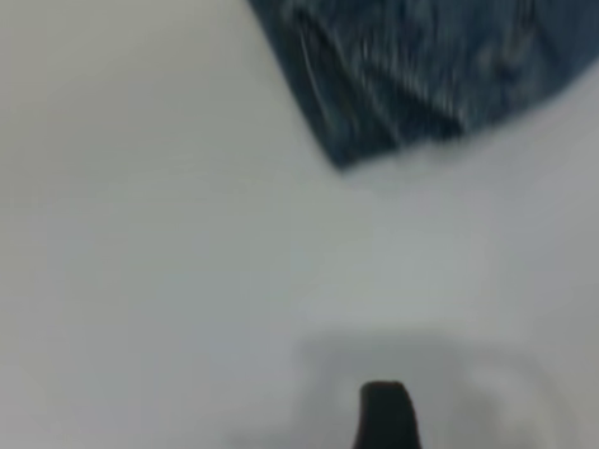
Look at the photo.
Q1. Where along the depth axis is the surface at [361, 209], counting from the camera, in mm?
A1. I'd say 485 mm.

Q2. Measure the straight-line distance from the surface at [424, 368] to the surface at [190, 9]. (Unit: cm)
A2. Straight line: 27.7 cm.

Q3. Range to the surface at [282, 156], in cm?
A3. It's about 49.5 cm away.

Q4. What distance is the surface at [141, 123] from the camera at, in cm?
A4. I'd estimate 50.6 cm.

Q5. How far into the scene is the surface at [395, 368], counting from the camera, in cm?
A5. Maybe 46.0 cm.

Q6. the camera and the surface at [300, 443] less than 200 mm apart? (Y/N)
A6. N.

